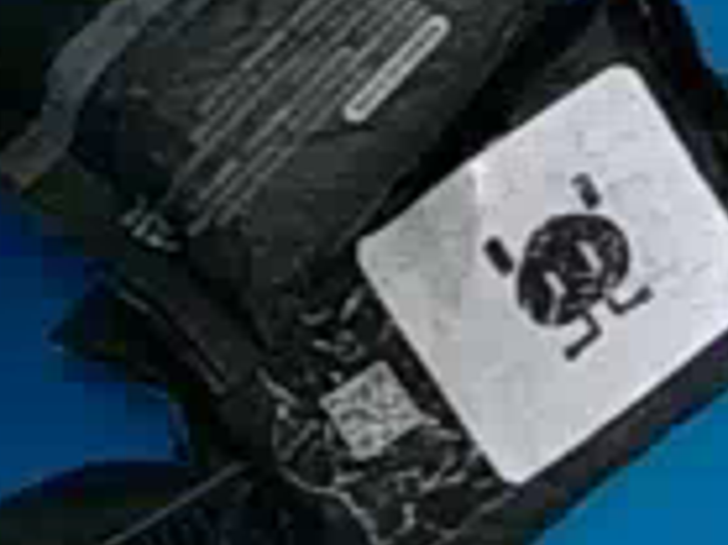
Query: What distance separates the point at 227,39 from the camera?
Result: 199 millimetres
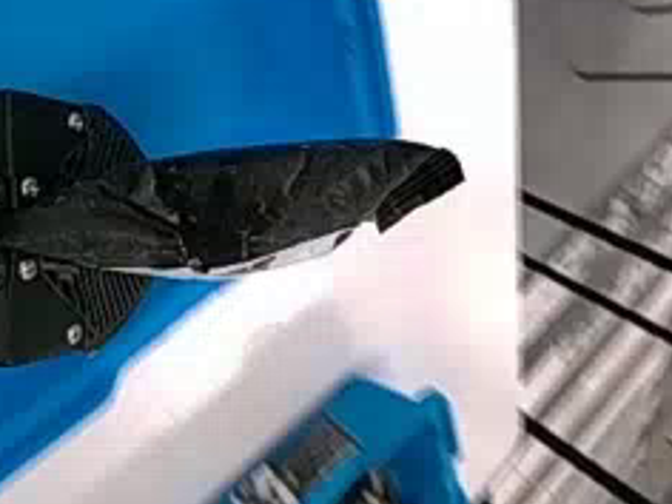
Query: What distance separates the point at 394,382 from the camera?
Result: 552 millimetres
